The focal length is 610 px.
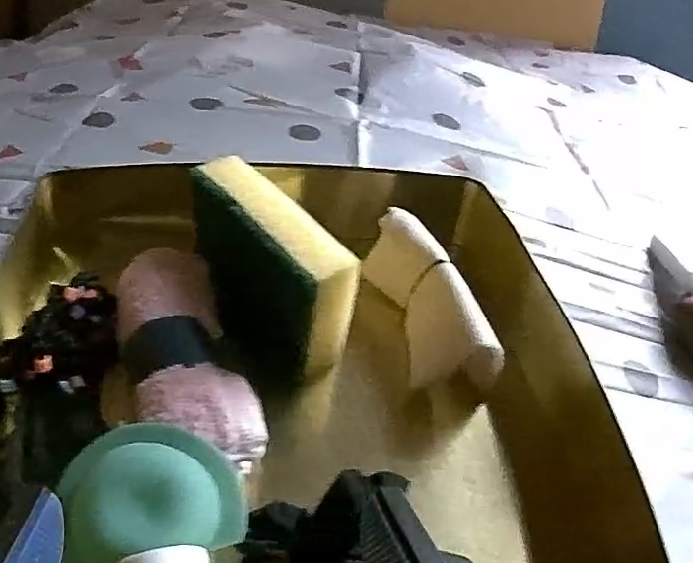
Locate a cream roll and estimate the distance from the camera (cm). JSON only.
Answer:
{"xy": [432, 300], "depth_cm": 30.9}

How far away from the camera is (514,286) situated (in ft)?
1.10

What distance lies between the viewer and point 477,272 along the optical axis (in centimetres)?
37.6

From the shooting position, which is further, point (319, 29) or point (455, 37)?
point (455, 37)

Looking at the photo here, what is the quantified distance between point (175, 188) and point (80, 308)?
114 millimetres

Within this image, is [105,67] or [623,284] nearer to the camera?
[623,284]

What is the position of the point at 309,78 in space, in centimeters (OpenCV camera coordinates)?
(-3.2, -21.0, 60.3)

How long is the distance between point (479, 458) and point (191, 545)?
152mm

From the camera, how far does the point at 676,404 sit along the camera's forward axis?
1.132ft

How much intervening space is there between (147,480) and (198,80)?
0.46 meters

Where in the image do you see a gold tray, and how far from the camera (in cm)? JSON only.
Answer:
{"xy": [568, 364], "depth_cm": 28.1}

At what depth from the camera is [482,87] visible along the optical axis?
0.69m

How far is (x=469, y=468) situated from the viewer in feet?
0.91

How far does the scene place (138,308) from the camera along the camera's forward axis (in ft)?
0.88

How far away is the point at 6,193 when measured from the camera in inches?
15.17

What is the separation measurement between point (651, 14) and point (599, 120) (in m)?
0.42

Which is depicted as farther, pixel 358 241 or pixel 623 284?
pixel 623 284

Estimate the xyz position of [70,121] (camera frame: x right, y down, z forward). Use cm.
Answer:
(-23.5, -14.5, 47.8)

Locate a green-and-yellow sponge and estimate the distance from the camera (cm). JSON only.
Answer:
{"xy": [274, 276], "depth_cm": 27.0}

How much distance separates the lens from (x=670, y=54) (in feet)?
3.11

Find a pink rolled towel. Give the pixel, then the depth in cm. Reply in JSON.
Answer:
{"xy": [188, 356], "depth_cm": 24.9}
